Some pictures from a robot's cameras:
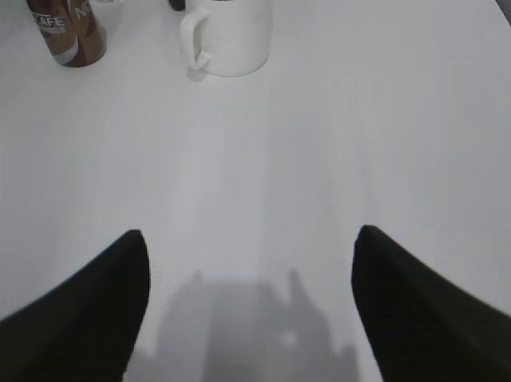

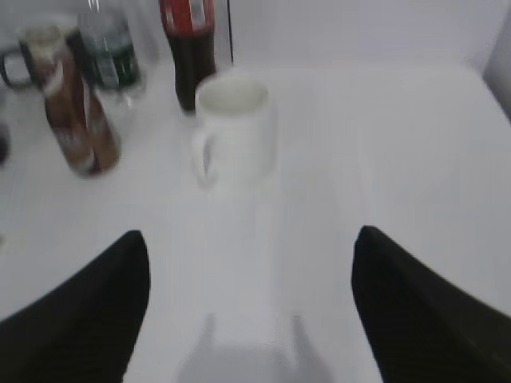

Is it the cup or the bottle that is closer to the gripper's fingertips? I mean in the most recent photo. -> cup
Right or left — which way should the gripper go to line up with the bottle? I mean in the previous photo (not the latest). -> left
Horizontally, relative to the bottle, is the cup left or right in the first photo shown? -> right
